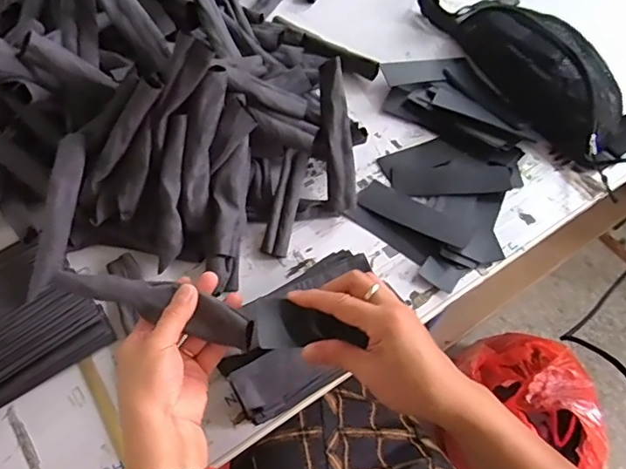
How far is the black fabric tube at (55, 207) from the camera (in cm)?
55.7
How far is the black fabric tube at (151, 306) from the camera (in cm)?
43.9
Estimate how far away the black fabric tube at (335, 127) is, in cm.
63.8
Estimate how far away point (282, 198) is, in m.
0.639
